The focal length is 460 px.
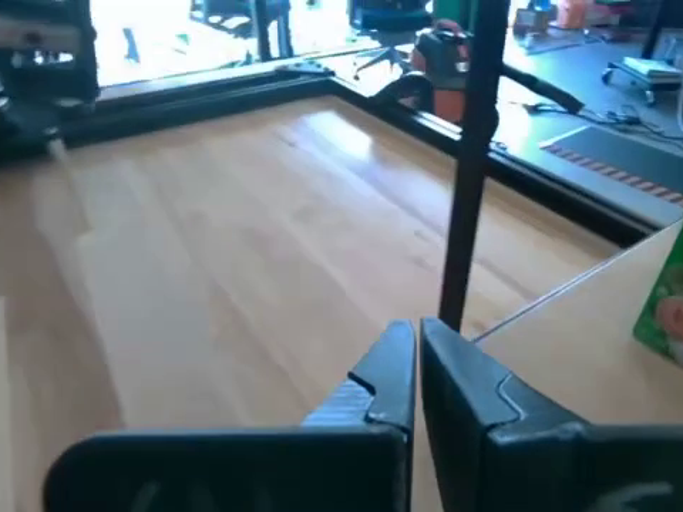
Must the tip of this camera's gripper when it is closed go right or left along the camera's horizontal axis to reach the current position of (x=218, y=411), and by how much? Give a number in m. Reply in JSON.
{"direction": "left", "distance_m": 0.078}

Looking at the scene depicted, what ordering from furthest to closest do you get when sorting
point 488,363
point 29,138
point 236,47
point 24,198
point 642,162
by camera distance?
1. point 236,47
2. point 642,162
3. point 29,138
4. point 24,198
5. point 488,363

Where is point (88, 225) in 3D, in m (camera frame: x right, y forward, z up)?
(-0.191, 0.365, 0.023)

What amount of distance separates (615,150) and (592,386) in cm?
270.5

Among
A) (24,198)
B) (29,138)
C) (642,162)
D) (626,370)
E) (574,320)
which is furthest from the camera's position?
(642,162)

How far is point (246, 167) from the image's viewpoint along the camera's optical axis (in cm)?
43.5

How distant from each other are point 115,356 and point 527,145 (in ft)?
8.511

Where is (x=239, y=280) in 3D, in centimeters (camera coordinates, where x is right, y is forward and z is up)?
(-6.5, 30.4, -1.6)

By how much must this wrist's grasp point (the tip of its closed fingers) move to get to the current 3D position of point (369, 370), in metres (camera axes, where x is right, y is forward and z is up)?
(-0.015, -0.032, 0.000)

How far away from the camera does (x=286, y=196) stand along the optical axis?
1.276 feet

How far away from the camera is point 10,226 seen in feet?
1.204

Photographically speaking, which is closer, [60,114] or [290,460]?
[290,460]

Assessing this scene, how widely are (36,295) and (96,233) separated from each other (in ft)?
0.224

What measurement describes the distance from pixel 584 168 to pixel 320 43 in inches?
86.76

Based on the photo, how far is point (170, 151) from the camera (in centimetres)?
47.0

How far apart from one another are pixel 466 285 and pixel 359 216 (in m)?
0.214

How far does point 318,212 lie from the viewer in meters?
0.368

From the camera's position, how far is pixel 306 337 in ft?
0.860

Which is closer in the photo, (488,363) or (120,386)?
(488,363)

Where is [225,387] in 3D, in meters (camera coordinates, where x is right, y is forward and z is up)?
(-0.058, 0.237, -0.066)

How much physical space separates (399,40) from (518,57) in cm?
134.5

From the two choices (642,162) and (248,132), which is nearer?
(248,132)

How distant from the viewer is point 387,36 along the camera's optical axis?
10.378 ft

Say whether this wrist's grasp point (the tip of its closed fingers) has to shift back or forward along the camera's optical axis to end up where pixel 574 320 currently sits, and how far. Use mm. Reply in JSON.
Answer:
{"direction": "forward", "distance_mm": 93}

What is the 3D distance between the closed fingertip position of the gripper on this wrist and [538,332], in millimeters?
112

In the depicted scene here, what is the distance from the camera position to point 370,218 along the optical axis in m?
0.358

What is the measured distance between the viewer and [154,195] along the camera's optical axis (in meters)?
0.399
